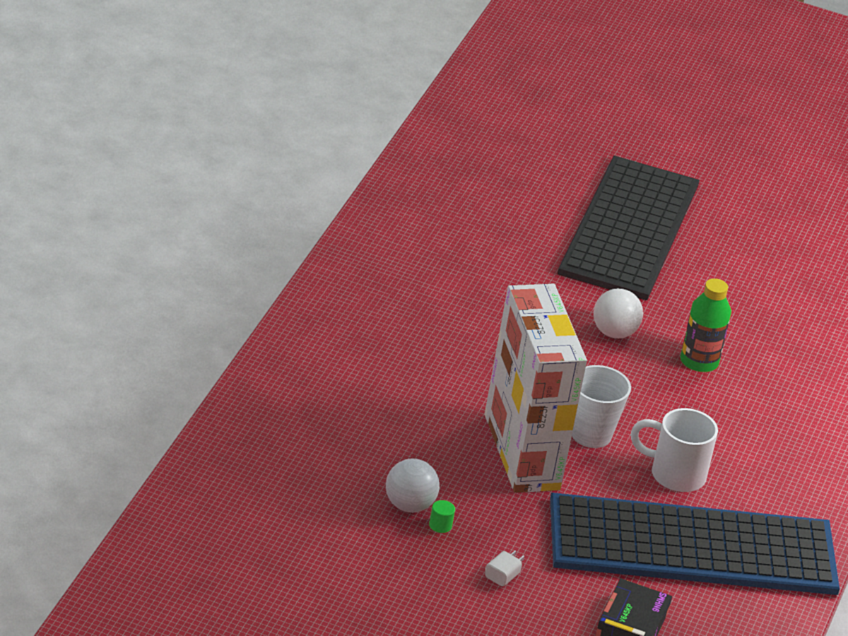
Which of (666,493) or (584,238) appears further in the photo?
(584,238)

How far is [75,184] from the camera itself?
5.731 m

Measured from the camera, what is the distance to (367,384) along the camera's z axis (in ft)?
14.186

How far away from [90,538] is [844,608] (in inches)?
45.82

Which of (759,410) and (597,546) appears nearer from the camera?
(597,546)

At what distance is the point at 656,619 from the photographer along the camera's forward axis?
399.8cm

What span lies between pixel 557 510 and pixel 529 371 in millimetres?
186

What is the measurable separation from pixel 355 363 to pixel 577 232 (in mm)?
447

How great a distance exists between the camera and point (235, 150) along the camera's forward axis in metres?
5.874

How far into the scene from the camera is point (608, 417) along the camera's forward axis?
13.922ft

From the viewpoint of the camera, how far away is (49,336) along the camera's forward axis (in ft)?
17.694

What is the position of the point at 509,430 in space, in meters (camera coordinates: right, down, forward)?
(0.109, 0.142, 4.197)

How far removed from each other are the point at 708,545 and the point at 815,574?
138 millimetres

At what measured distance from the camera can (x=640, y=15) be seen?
16.826 ft

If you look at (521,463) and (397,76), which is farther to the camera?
(397,76)

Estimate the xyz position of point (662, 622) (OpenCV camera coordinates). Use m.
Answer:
(0.289, 0.369, 4.022)

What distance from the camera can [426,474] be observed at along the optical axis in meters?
4.100
